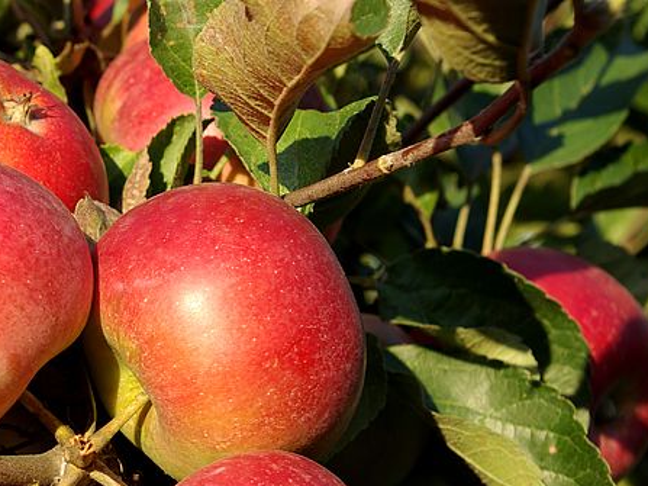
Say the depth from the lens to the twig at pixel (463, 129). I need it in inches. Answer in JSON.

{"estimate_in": 16.1}

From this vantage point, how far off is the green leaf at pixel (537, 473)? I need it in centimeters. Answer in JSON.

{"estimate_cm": 47.0}

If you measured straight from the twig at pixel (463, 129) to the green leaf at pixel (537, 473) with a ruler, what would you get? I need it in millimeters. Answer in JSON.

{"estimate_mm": 102}

